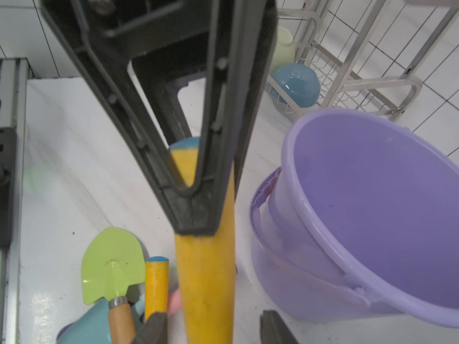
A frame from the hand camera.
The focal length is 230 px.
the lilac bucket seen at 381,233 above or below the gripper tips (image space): above
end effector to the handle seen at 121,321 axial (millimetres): 91
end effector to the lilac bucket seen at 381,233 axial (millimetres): 197
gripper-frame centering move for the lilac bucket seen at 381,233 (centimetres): right: 22.5, then down: 10.0
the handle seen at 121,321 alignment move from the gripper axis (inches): left: 3.7, then down: 4.9
